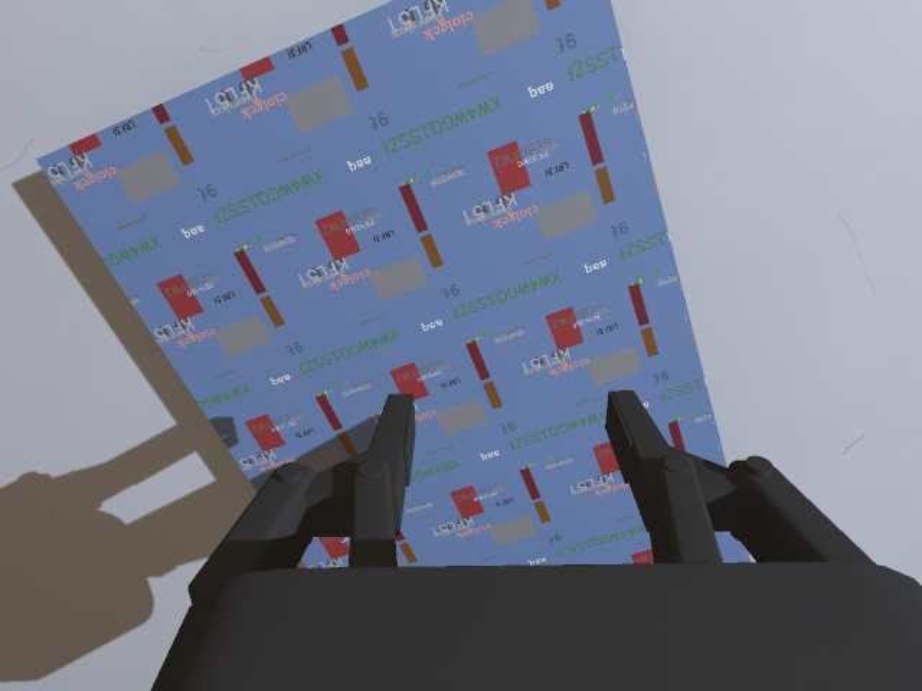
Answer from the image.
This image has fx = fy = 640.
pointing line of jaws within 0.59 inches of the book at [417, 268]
No
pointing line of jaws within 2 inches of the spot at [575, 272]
Yes
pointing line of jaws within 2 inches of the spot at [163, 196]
No
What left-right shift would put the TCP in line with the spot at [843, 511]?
13.6 centimetres to the right
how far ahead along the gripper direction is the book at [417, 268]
5.0 centimetres
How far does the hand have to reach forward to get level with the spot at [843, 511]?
6.5 centimetres
